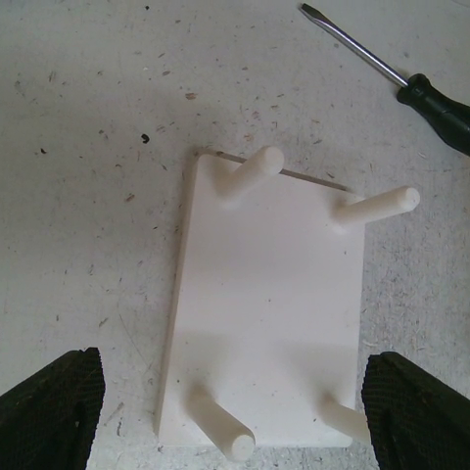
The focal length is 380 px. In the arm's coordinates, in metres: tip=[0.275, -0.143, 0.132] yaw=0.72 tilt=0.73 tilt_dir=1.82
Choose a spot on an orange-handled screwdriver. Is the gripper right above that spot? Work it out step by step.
Orange-handled screwdriver: pixel (462, 126)
Where the gripper would land: (154, 341)
Error right in the picture: about 0.226 m
Error up in the picture: about 0.157 m
Picture right, in the arm's axes = (cos(yaw), sin(yaw)) = (cos(0.72), sin(0.72)) = (0.752, 0.659)
Picture up, in the arm's axes = (-sin(yaw), cos(yaw)) = (-0.659, 0.752)
Move = error right * picture right + error up * picture up = 0.226 * (0.752, 0.659) + 0.157 * (-0.659, 0.752) = (0.066, 0.267) m
Goal = tip + move = (0.275, -0.143) + (0.066, 0.267) = (0.341, 0.124) m
Distance to move = sqrt(0.066^2 + 0.267^2) = 0.275 m
Lined up (within 0.02 m)? 0.275 >= 0.02, so no
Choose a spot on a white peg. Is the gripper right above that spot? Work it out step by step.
White peg: pixel (264, 164)
Where the gripper would land: (154, 341)
Error right in the picture: about 0.033 m
Error up in the picture: about 0.080 m
Picture right, in the arm's axes = (cos(yaw), sin(yaw)) = (cos(0.72), sin(0.72)) = (0.752, 0.659)
Picture up, in the arm's axes = (-sin(yaw), cos(yaw)) = (-0.659, 0.752)
Move = error right * picture right + error up * picture up = 0.033 * (0.752, 0.659) + 0.080 * (-0.659, 0.752) = (-0.028, 0.082) m
Goal = tip + move = (0.275, -0.143) + (-0.028, 0.082) = (0.247, -0.061) m
Distance to move = sqrt((-0.028)^2 + 0.082^2) = 0.087 m
Lined up (within 0.02 m)? 0.087 >= 0.02, so no
